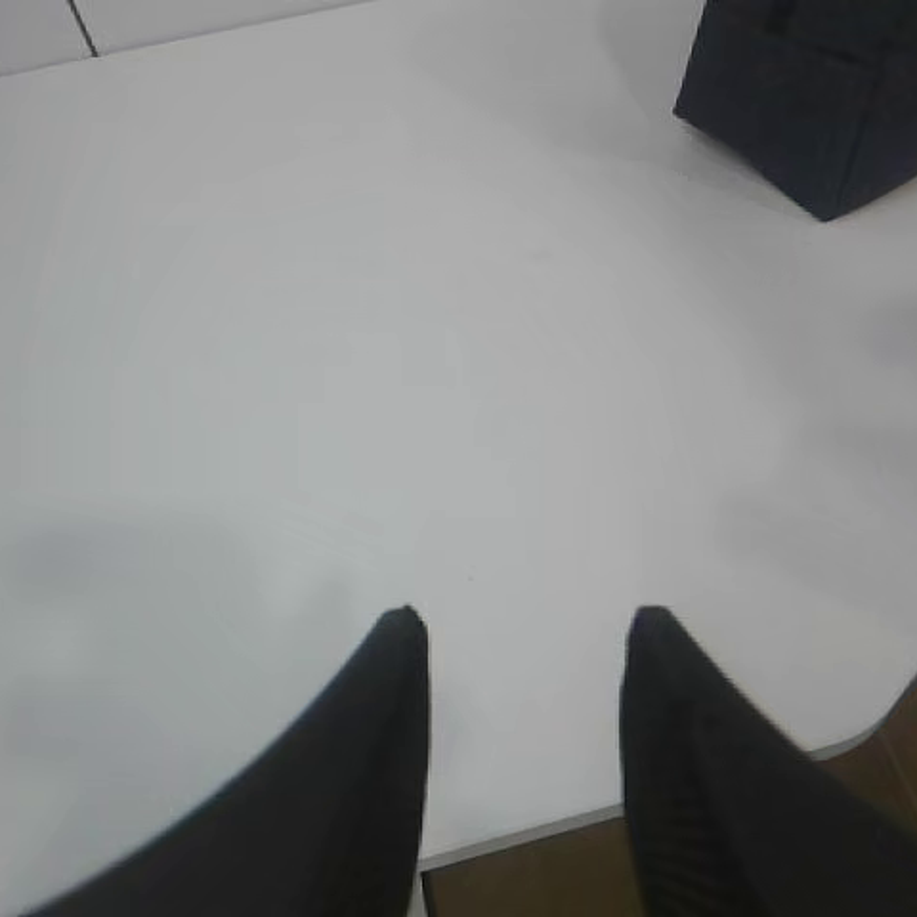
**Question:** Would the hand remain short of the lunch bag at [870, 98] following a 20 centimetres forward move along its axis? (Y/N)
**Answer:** Y

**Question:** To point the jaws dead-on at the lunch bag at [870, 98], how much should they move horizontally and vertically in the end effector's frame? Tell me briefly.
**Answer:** It's 0.149 metres to the right and 0.062 metres up.

